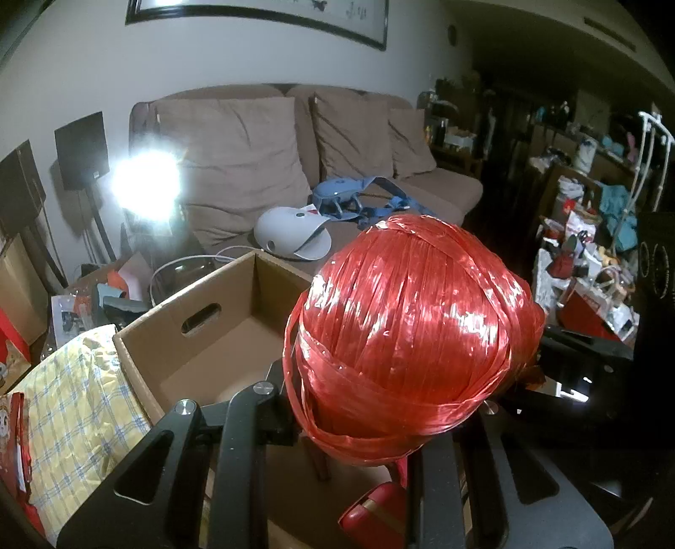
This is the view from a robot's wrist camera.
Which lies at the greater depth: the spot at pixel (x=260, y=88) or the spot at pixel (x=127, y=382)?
The spot at pixel (x=260, y=88)
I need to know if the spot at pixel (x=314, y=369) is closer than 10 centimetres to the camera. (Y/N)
Y
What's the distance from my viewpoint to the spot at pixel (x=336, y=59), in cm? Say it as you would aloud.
One hundred sixteen centimetres
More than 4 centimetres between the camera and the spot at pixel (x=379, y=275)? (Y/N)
Y
